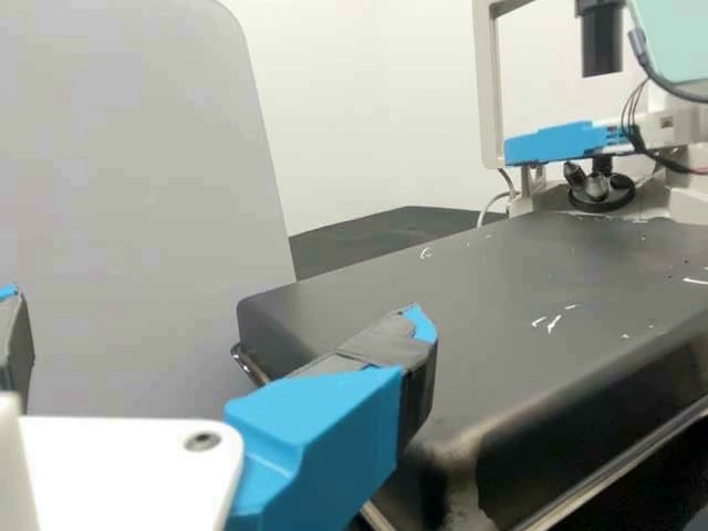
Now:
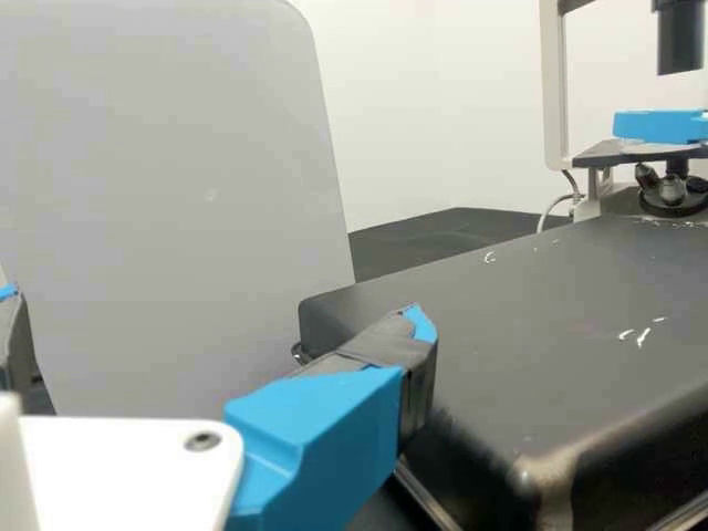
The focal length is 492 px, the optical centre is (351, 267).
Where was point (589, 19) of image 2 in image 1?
[524, 23]
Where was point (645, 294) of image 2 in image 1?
[561, 284]
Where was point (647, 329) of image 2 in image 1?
[558, 316]
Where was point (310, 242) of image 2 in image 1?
[248, 242]
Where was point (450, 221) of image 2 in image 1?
[400, 220]
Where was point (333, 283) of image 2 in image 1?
[273, 282]
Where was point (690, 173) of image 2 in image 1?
[614, 170]
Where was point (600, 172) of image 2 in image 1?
[532, 170]
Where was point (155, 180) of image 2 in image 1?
[80, 182]
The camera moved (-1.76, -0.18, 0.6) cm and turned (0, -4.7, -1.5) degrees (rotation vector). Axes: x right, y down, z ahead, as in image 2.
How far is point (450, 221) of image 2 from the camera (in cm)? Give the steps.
Match in image 1: (400, 220)
Lens distortion: small
Without the rotation = (400, 220) rotated by (0, 4.7, 1.5) degrees = (442, 221)
Disparity in x = 442 - 450 = -8 px, too small to triangulate
Depth by eye ≈ 124.9 cm
